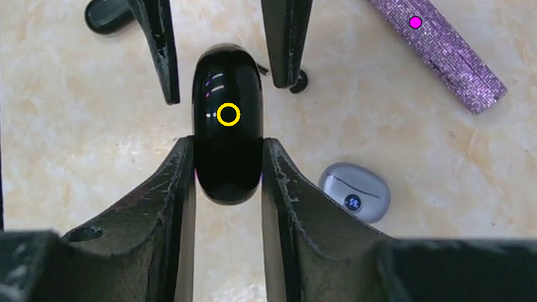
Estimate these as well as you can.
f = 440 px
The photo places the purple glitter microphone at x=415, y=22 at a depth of 39 centimeters.
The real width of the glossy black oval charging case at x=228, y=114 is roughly 2 centimeters.
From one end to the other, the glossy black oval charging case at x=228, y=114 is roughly 5 centimeters.
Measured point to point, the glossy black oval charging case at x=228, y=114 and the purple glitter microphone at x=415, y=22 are 31 centimeters apart.
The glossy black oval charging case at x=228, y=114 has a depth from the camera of 13 centimeters.
